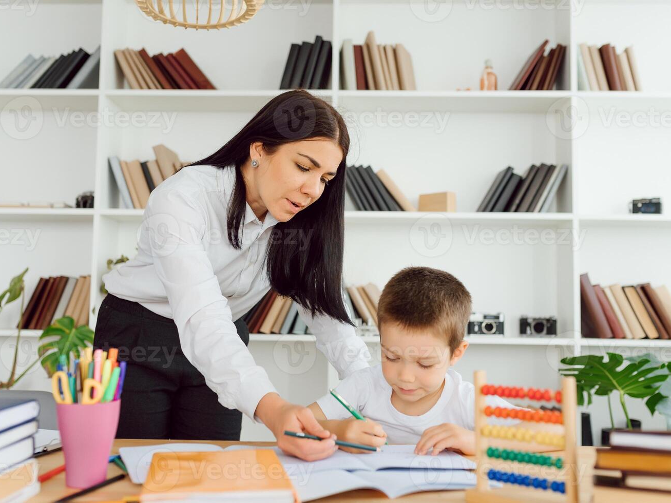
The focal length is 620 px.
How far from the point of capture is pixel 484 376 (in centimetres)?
88

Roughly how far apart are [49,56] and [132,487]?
2.99m

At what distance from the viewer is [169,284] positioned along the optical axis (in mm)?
1165

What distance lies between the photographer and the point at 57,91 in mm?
2898

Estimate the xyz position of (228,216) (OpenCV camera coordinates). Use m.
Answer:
(-0.25, -0.08, 1.42)

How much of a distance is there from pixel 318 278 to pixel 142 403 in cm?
53

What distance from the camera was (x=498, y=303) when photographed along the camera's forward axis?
310cm

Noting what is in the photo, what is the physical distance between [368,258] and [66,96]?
5.45ft

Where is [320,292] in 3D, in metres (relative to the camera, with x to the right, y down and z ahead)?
(-0.04, 0.10, 1.56)

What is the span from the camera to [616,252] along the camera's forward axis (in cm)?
309

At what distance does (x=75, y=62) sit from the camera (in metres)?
2.98

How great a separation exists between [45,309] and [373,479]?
2535 mm

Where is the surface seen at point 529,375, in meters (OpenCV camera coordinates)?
(0.97, 0.62, 3.08)

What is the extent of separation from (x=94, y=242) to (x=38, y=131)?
0.81 m

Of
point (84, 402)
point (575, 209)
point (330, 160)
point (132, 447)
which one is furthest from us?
point (575, 209)

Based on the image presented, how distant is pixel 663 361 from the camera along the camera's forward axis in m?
3.00

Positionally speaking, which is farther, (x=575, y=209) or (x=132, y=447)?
(x=575, y=209)

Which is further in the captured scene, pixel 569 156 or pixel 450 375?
pixel 569 156

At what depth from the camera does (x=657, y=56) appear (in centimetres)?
315

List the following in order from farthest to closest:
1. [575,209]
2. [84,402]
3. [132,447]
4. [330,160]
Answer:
[575,209], [330,160], [132,447], [84,402]

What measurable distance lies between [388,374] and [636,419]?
220cm

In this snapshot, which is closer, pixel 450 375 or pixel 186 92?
pixel 450 375

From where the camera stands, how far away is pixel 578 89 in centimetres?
291
